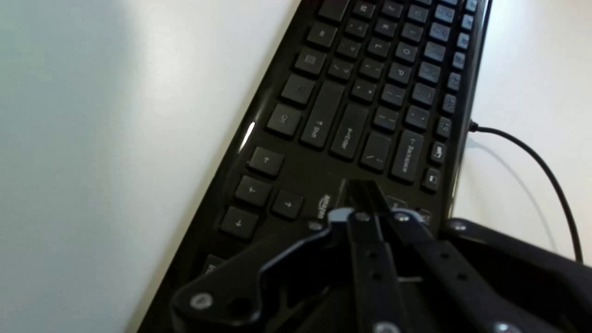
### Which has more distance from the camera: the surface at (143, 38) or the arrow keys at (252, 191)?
It's the surface at (143, 38).

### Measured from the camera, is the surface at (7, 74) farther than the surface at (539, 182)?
No

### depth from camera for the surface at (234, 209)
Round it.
Around 0.18 metres.

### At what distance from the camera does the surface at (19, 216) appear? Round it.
The surface at (19, 216) sits about 0.18 metres away.

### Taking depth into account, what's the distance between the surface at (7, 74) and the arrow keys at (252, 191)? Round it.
Roughly 0.16 metres.

